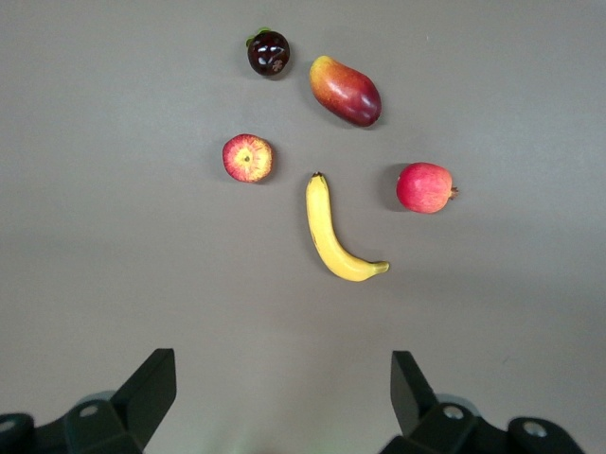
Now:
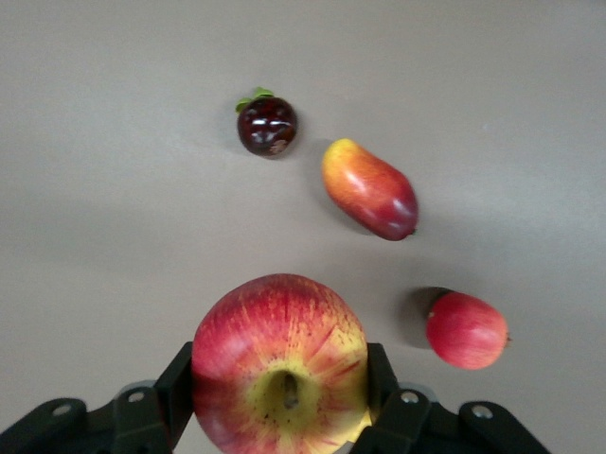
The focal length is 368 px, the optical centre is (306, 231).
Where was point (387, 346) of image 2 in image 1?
[371, 211]
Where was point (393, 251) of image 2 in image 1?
[367, 137]
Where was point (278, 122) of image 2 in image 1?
[275, 47]
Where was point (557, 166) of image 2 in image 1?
[484, 61]
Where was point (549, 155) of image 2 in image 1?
[478, 53]
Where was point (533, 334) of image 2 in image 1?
[480, 192]
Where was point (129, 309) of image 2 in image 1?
[186, 200]
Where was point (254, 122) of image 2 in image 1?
[259, 50]
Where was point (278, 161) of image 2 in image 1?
[280, 81]
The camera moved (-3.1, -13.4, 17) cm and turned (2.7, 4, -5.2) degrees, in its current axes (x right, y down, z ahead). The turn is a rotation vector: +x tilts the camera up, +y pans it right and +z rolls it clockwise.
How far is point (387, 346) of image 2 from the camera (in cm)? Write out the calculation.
In image 1: (371, 211)
Lens distortion: small
Without the rotation = (371, 211) rotated by (-2.7, -4, 5.2) degrees = (346, 233)
Disparity in y = 233 − 346 = -113 px
Pixels from centre = 233 − 231 = 2 px
Depth = (focal length × move down − pixels from centre × move ahead) ÷ disparity = (368 × (-13.4) − 2 × 17) ÷ (-113) = (-4931.2 − 34) ÷ (-113) = -4965.2 ÷ (-113) = 43.9 cm
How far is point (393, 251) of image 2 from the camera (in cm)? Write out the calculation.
In image 1: (367, 137)
Lens distortion: small
Without the rotation = (367, 137) rotated by (-2.7, -4, 5.2) degrees = (348, 161)
Disparity in y = 161 − 251 = -90 px
Pixels from centre = 161 − 231 = -70 px
Depth = (focal length × move down − pixels from centre × move ahead) ÷ disparity = (368 × (-13.4) − (-70) × 17) ÷ (-90) = (-4931.2 − (-1190)) ÷ (-90) = -3741.2 ÷ (-90) = 41.6 cm
